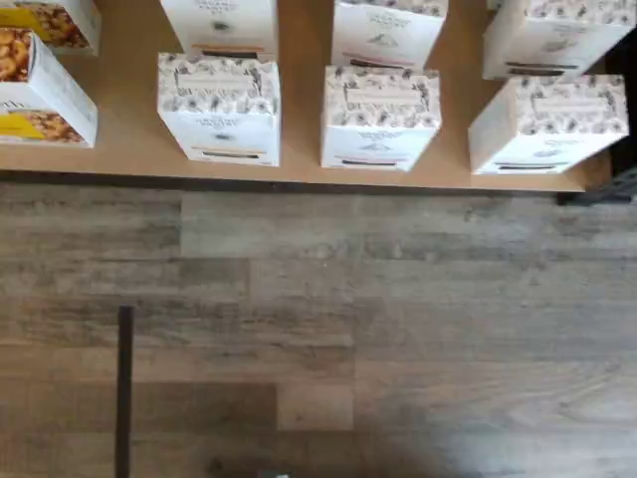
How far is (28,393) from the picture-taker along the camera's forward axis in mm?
817

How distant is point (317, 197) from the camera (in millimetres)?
874

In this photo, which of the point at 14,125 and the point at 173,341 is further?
the point at 173,341

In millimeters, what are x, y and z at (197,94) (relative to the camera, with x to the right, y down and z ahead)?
(-133, -160, 621)

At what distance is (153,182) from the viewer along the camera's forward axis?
0.861 metres

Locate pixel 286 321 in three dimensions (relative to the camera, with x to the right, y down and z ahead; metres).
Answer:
(-0.058, 0.100, 0.845)

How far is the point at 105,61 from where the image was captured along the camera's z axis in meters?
0.812

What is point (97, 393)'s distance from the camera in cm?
82.1

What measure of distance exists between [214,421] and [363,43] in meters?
0.530

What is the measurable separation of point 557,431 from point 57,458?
682 millimetres

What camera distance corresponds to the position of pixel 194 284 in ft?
2.780

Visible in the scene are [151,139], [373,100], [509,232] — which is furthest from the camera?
[509,232]

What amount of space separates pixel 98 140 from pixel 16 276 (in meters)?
0.225

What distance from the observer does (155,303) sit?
2.759 ft

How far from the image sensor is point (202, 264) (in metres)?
0.852

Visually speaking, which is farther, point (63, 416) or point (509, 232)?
point (509, 232)

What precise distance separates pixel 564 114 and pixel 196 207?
50.1 cm

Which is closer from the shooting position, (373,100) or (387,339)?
(373,100)

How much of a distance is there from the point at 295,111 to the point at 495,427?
1.688ft

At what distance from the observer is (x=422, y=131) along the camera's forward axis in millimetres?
645

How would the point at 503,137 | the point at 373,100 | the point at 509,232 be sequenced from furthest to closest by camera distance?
1. the point at 509,232
2. the point at 503,137
3. the point at 373,100

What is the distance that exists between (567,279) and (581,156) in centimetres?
21.6

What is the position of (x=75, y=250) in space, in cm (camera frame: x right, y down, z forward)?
(-35.3, 0.1, 84.7)
